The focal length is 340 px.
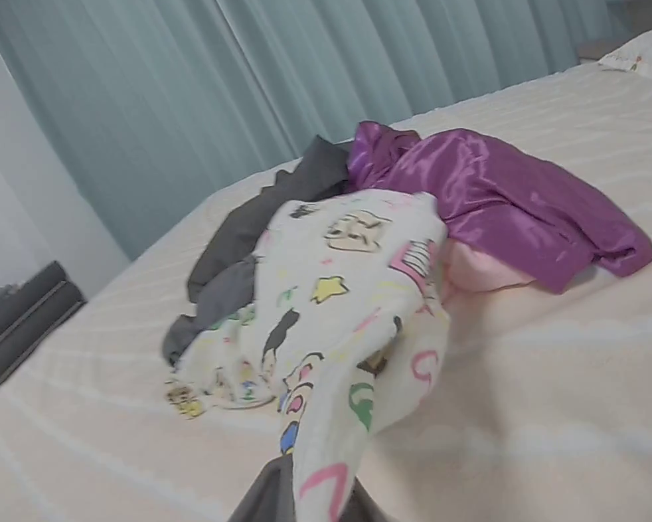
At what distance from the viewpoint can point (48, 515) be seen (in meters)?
0.223

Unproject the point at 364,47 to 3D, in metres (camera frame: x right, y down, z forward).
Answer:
(0.168, -0.863, 1.274)

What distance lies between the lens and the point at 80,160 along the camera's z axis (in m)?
1.993

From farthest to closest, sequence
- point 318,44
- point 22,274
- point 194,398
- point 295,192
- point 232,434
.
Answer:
point 22,274 > point 318,44 > point 295,192 > point 194,398 > point 232,434

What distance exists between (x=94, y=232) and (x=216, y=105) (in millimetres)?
1457

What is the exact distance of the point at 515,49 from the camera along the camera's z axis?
1138mm

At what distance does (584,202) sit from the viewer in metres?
0.250

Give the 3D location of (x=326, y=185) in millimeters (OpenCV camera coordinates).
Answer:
(1, -90, 408)

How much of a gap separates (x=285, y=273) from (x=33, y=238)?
2.594 m

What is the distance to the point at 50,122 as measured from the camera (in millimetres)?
1865

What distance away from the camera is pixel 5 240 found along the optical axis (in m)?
1.880

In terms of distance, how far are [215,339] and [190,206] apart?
6.237 ft

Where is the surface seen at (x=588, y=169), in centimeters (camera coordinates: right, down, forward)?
(32.0, -11.3, 35.8)

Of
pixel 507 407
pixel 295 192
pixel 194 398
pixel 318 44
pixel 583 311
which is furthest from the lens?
pixel 318 44

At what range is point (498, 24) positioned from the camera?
1.102 meters

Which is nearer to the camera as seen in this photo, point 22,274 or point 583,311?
point 583,311

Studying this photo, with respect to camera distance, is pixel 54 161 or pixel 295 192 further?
pixel 54 161

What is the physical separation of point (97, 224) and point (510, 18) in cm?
275.6

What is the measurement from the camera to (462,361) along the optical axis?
0.223 m

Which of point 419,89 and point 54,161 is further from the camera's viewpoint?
point 54,161

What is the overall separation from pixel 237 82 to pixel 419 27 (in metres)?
0.831

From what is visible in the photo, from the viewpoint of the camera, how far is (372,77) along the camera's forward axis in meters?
1.334

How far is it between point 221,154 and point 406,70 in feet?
3.263
